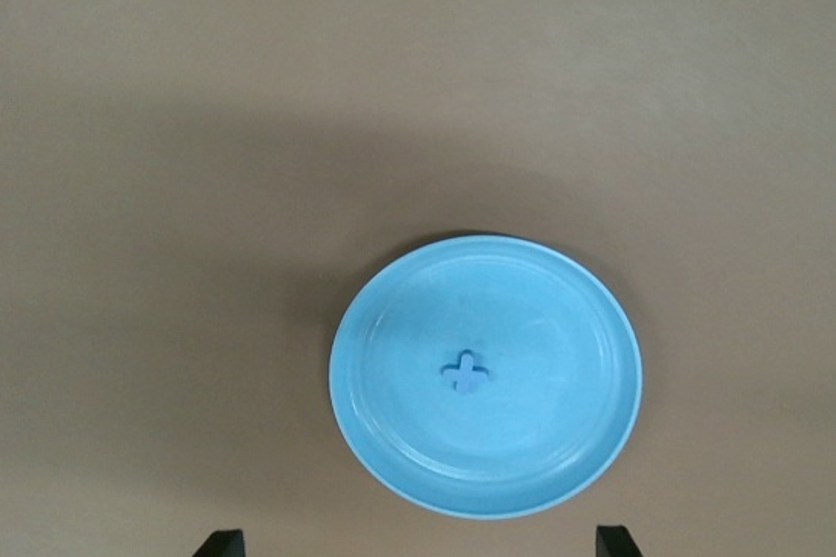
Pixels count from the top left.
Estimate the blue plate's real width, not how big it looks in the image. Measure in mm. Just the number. 194
